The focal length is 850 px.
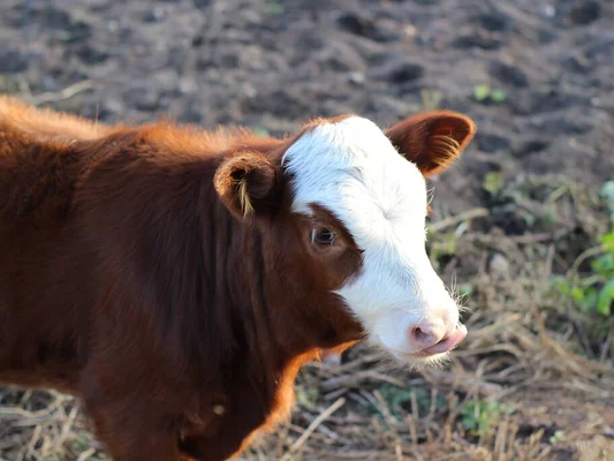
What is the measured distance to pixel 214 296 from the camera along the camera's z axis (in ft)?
11.5

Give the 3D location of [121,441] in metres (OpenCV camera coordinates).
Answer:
(-0.74, 0.84, 3.40)

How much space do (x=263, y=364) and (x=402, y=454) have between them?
1220 mm

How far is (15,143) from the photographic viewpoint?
3657 mm

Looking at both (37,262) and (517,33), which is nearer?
(37,262)

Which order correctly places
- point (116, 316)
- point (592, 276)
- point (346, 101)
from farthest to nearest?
1. point (346, 101)
2. point (592, 276)
3. point (116, 316)

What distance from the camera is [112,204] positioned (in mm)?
3491

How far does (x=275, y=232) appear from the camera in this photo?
10.5 feet

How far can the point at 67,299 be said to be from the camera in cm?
349

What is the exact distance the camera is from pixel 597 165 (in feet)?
19.9

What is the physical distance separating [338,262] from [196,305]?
0.71m

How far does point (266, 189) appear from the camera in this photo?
122 inches

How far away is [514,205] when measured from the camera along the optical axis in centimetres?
574

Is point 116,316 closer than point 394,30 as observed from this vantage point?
Yes

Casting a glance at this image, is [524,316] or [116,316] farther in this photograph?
[524,316]

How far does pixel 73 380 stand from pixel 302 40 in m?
4.35

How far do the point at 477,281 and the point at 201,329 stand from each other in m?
2.39

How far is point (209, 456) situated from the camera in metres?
3.67

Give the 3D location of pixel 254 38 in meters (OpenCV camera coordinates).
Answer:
(-0.45, -1.64, 7.26)

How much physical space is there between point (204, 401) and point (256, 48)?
4.32m

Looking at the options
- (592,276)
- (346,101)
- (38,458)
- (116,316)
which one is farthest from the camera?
(346,101)

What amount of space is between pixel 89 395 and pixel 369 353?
2.00 metres

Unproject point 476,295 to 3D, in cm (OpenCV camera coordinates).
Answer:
(106, 41, 528)
